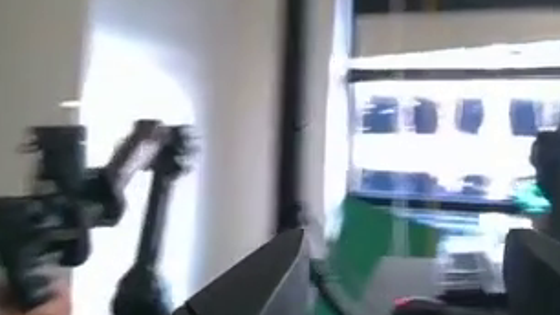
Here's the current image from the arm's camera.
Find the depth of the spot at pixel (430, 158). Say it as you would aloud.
three hundred forty-five centimetres
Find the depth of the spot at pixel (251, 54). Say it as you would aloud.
three hundred thirty centimetres
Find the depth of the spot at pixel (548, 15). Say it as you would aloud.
three hundred twenty-two centimetres
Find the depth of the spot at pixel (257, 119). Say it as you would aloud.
three hundred thirty-one centimetres
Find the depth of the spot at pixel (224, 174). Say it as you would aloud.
three hundred thirty-one centimetres
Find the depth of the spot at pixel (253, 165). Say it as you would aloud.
three hundred thirty-four centimetres
